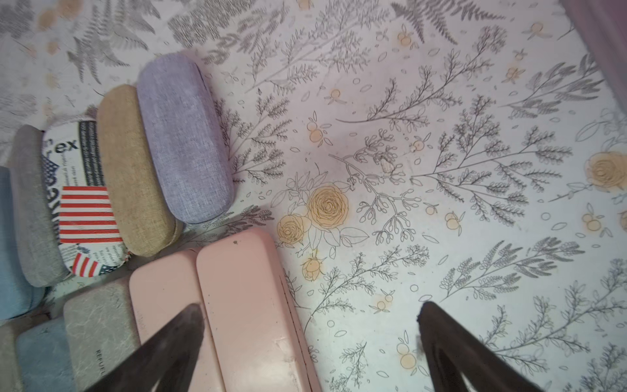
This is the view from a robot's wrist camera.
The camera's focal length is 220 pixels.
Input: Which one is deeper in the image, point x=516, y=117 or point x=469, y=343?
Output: point x=516, y=117
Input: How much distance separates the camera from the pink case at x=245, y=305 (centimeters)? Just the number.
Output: 18.8
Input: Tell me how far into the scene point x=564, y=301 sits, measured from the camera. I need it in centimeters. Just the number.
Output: 19.8
